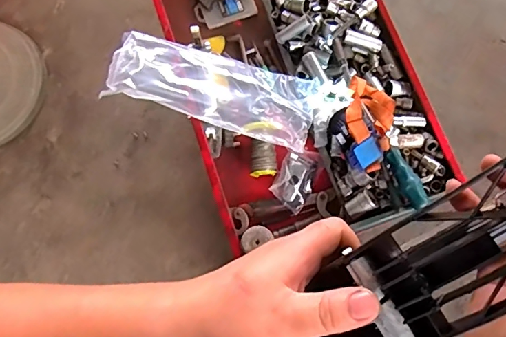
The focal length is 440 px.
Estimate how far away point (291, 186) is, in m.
0.671
